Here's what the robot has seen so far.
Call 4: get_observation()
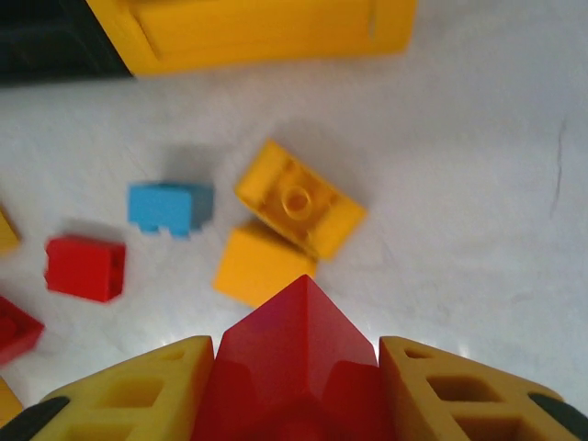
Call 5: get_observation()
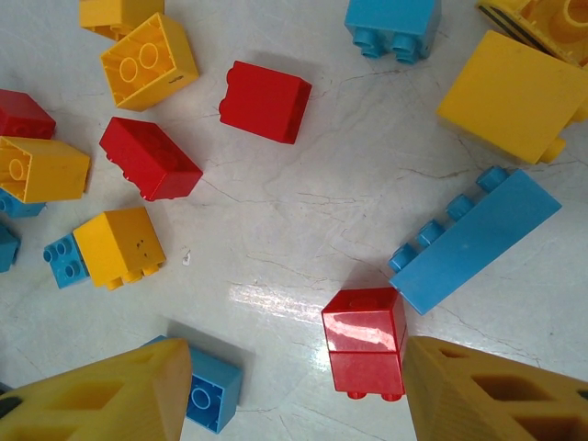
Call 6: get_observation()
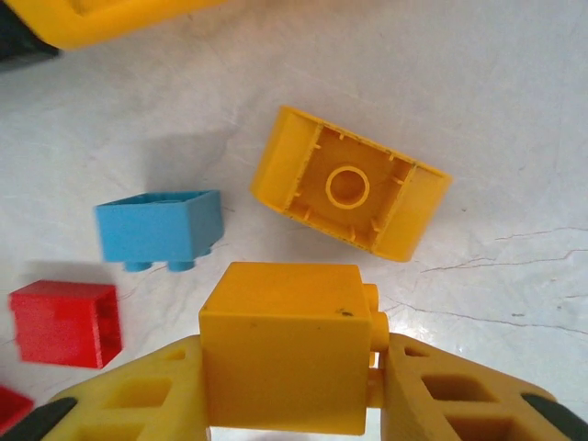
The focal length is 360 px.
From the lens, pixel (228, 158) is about 5.4 inches away.
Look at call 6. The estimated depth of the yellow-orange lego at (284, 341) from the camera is 3.0 inches.
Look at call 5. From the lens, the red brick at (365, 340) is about 6.1 inches away.
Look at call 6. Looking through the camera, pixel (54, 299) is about 5.6 inches away.
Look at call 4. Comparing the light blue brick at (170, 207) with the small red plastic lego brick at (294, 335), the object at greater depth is the light blue brick.
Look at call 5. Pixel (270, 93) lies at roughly 6.9 inches from the camera.
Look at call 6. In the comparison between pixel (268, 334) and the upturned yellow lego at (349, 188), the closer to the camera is pixel (268, 334).
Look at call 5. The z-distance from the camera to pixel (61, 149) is 9.3 inches.
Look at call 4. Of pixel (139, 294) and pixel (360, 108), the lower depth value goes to pixel (360, 108).
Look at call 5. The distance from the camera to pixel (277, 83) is 6.8 inches.
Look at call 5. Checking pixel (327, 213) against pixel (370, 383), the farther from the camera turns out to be pixel (327, 213).
